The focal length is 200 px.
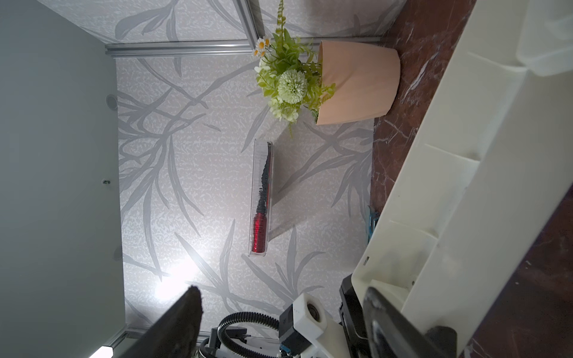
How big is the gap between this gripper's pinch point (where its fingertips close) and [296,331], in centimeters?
13.5

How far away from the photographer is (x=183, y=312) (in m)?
0.079

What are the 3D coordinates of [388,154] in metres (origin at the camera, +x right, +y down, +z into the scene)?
(0.283, -0.062, 0.521)

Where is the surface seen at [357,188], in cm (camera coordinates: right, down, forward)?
(27.8, 2.9, 71.4)

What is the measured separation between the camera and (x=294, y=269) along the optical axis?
0.761 metres

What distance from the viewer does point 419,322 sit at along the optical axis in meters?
0.166

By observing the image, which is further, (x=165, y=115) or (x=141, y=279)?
(x=141, y=279)

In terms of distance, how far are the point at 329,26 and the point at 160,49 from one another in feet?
1.917

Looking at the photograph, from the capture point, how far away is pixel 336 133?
707 millimetres

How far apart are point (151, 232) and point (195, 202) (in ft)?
0.727

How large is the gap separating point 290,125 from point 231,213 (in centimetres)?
37.4

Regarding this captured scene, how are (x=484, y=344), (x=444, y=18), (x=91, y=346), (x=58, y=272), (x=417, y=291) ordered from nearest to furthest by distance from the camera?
(x=417, y=291), (x=484, y=344), (x=444, y=18), (x=58, y=272), (x=91, y=346)

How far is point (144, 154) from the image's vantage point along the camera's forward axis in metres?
0.778

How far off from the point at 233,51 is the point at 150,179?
544 millimetres

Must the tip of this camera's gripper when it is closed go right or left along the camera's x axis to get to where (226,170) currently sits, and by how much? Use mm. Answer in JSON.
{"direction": "left", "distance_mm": 202}

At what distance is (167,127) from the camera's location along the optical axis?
760 millimetres

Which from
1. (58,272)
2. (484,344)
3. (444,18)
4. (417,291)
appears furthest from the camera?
(58,272)

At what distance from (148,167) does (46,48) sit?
397 mm

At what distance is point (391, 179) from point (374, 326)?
486 millimetres

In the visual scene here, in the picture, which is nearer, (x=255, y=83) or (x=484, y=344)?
(x=484, y=344)

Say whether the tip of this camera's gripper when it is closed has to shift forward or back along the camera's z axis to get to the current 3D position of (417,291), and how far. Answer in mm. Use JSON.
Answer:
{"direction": "forward", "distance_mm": 68}

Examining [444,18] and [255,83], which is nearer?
[444,18]

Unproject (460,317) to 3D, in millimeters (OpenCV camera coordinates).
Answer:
(146, 103, 162)

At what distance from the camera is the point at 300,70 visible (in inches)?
18.84

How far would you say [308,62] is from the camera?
0.474m

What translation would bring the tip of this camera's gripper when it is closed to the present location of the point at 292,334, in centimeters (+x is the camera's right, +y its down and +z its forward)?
(0.8, 9.0, 10.2)

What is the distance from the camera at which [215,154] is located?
750 millimetres
